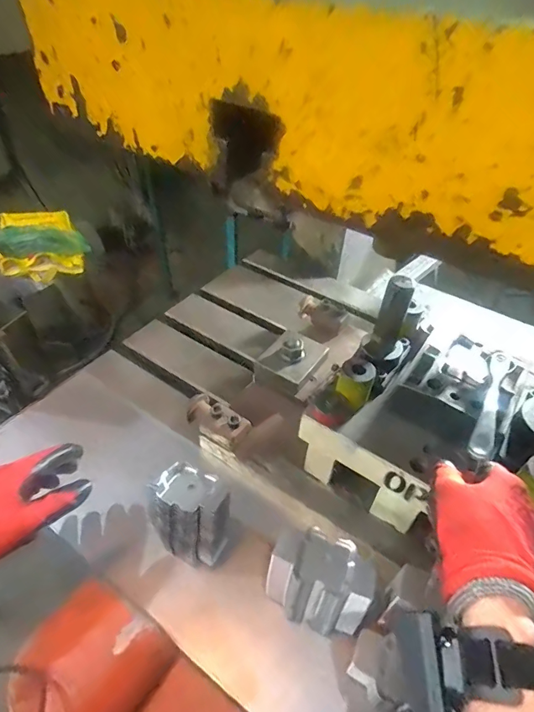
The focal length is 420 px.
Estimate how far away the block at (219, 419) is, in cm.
59.9
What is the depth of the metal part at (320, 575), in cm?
45.8
